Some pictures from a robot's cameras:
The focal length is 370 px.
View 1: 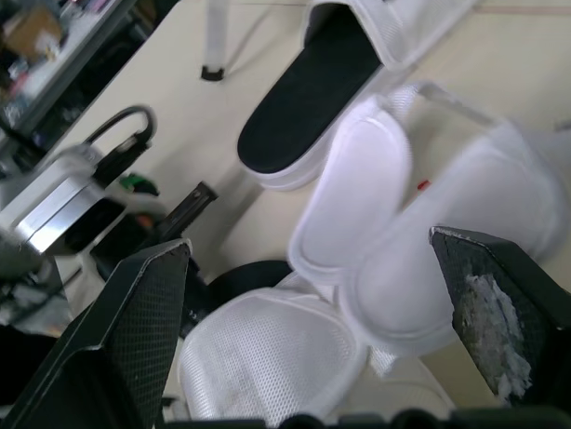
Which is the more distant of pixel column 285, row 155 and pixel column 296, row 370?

pixel column 285, row 155

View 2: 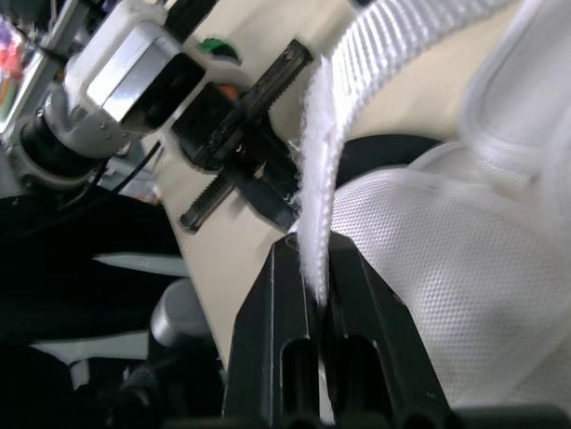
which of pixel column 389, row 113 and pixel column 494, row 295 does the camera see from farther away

pixel column 389, row 113

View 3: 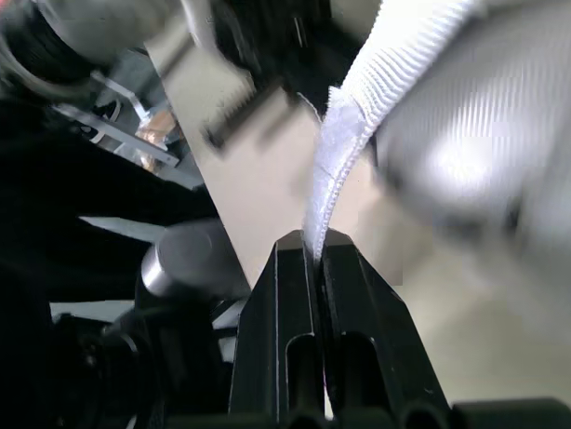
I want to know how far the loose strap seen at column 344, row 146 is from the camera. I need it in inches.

3.0 inches

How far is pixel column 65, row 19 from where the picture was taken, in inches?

7.6 inches

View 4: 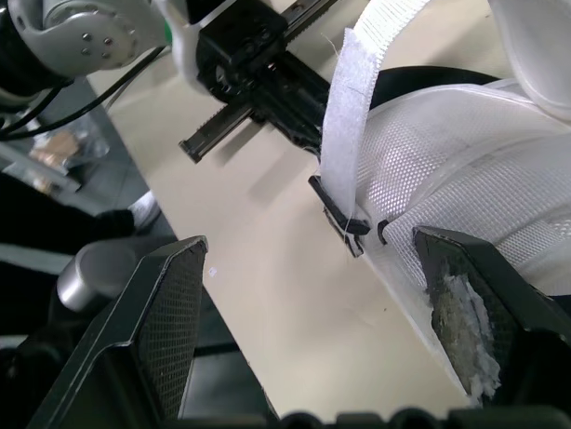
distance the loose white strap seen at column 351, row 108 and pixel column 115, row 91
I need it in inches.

11.1 inches

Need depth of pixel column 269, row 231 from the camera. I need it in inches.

8.2 inches

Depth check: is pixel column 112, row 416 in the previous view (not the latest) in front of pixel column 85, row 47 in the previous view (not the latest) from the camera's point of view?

no

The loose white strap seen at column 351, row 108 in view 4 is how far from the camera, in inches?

3.7 inches

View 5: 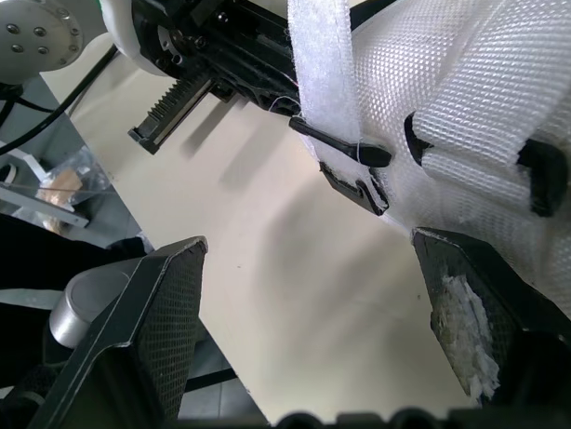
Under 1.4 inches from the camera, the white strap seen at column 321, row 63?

no

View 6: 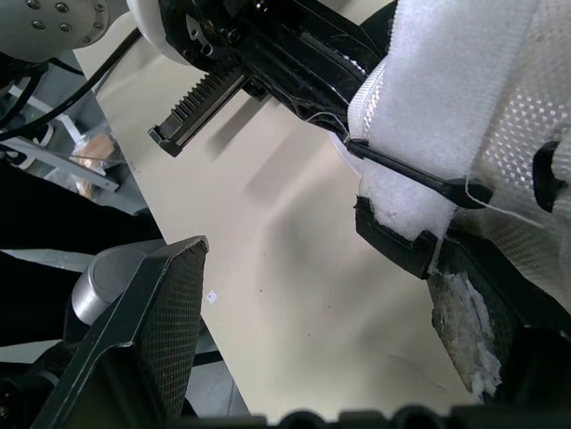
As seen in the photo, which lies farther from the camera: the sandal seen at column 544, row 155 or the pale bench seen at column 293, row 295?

the pale bench

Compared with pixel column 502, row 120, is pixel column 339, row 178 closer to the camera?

no

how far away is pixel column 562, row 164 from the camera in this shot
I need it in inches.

2.2 inches

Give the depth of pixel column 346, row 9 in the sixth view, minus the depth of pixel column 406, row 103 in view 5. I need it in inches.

3.7 inches

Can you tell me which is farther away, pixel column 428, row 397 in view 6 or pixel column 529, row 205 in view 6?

pixel column 428, row 397 in view 6

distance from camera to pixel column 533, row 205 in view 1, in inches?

3.8 inches

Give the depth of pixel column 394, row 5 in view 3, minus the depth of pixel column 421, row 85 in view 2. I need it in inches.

-5.2 inches

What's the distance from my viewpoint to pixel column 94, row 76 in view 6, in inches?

10.5 inches

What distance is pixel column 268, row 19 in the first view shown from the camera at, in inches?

15.2 inches

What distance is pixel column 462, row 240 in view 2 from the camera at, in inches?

4.9 inches

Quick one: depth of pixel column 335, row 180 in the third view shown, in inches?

3.1 inches

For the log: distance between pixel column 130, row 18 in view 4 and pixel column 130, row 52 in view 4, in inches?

1.0 inches

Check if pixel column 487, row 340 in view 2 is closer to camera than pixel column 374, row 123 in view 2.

yes

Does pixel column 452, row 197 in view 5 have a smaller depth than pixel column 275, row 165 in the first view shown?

yes

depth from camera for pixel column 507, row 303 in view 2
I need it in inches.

4.2 inches

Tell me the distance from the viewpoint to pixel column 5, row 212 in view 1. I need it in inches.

6.5 inches

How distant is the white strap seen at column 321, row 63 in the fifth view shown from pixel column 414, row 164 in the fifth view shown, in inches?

1.3 inches

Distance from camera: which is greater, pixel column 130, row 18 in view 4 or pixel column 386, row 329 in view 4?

pixel column 130, row 18 in view 4

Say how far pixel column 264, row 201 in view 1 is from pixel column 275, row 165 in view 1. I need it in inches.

1.4 inches

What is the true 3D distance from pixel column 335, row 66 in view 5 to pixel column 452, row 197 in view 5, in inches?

1.6 inches

